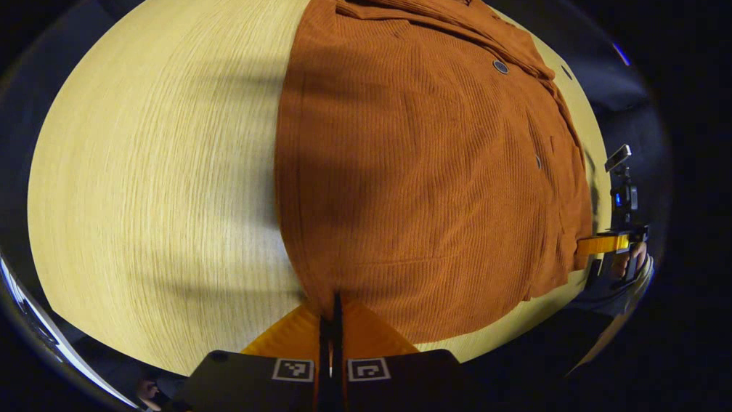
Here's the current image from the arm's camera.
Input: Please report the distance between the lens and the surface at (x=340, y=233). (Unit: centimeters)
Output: 13.6
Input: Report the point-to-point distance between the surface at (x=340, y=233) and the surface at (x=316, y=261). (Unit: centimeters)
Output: 2.3
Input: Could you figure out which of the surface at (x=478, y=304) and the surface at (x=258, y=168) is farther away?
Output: surface at (x=478, y=304)
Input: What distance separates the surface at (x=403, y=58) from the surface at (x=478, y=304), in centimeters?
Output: 24.6
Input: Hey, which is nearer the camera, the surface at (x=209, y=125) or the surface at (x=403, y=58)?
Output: surface at (x=209, y=125)
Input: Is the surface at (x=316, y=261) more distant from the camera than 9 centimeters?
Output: Yes.
